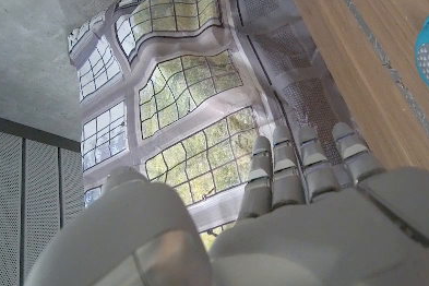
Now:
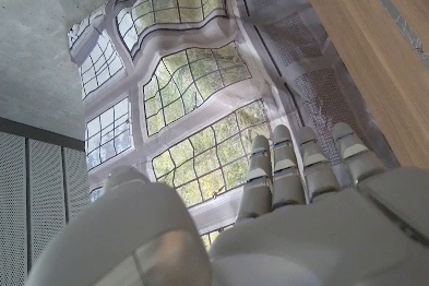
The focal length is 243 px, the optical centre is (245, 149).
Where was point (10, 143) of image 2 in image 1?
[7, 143]
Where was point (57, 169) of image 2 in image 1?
[53, 170]
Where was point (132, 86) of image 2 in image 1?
[129, 90]
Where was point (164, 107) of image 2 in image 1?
[158, 111]
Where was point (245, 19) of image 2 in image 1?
[238, 29]
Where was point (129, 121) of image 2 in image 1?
[124, 124]
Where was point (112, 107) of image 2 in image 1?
[109, 110]
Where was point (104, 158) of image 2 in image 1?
[99, 160]
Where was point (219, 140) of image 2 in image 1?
[210, 144]
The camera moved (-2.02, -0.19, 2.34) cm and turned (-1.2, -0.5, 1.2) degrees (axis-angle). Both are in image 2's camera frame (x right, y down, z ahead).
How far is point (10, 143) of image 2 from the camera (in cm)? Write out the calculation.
In image 1: (7, 143)
Lens distortion: small
With the camera's turn undone = (7, 143) rotated by (1.2, 0.5, -1.2) degrees = (11, 143)
Parallax in x = 11 - 10 = 1 px, too small to triangulate
Estimated depth ~ 123.3 cm
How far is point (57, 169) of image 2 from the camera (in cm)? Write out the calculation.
In image 1: (53, 170)
Lens distortion: small
With the camera's turn undone = (53, 170) rotated by (1.2, 0.5, -1.2) degrees = (57, 169)
Parallax in x = 57 - 57 = 0 px, too small to triangulate
Estimated depth ~ 137.2 cm
